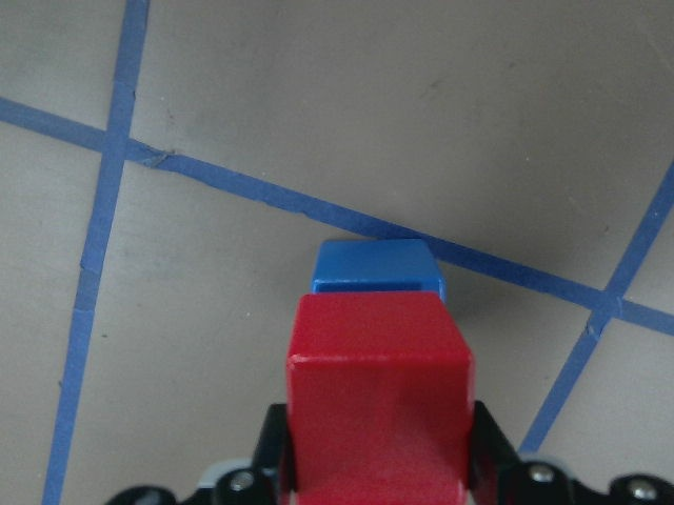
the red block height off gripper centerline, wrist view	Up 3.1 centimetres.
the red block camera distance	13.0 centimetres.
